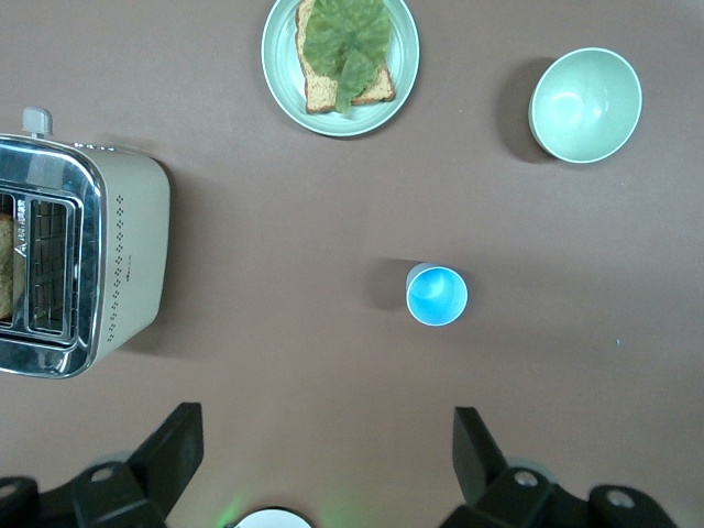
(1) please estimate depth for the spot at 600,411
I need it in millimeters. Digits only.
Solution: 664
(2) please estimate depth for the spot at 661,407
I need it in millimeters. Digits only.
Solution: 663
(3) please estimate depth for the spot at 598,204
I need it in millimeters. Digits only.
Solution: 598
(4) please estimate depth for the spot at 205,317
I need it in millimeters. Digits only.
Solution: 629
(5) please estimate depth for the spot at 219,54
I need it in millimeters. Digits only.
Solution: 556
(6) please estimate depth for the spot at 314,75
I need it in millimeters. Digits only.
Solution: 542
